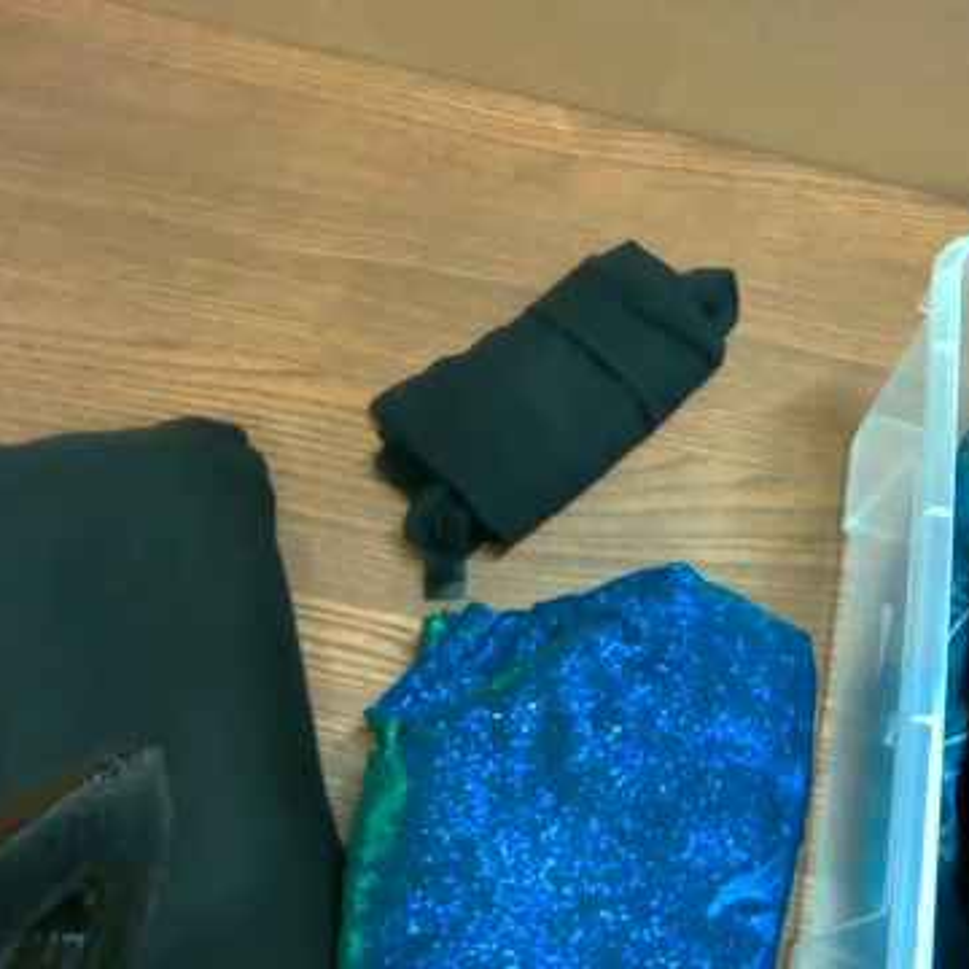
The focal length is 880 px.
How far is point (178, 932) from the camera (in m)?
0.29
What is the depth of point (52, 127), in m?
0.52
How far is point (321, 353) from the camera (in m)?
0.47
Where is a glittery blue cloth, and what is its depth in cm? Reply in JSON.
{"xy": [582, 830], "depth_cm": 31.2}
